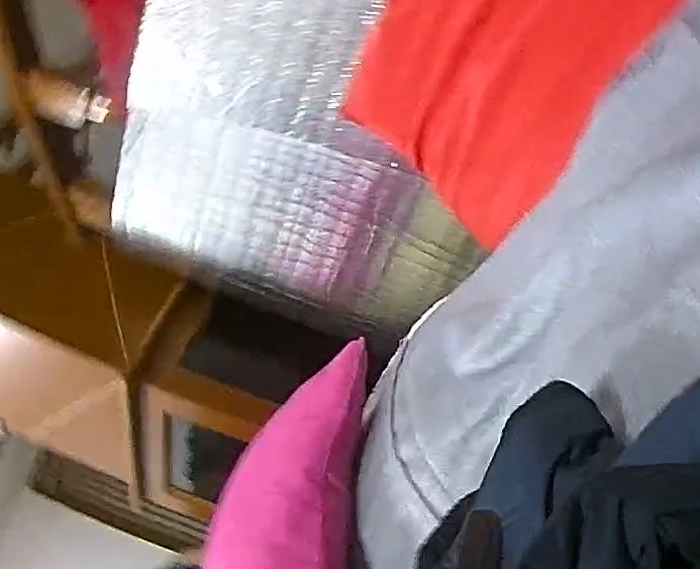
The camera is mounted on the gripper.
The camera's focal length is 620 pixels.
Question: Compare the depth of the spot at pixel 487,158 and the spot at pixel 65,298; which is closer to the camera? Use a full sentence.
Answer: From the camera's viewpoint, the closer of the spot at pixel 487,158 and the spot at pixel 65,298 is the spot at pixel 487,158.

Question: How far is the spot at pixel 223,297 beyond the spot at pixel 289,79 as seen from the camera (mm)? Use a full sentence.
Answer: Behind the spot at pixel 289,79, at a greater camera distance, sits the spot at pixel 223,297, by 306 millimetres.

Question: Checking: how far is the spot at pixel 88,362 from my camera right now (mm)? Use a full sentence.
Answer: Along the camera's viewing axis, the spot at pixel 88,362 is 1021 millimetres out.

Question: what is distance of the spot at pixel 179,393 to the camera
Report lengths in mm. Use a full sentence.
Answer: The z-distance from the camera to the spot at pixel 179,393 is 1005 millimetres.

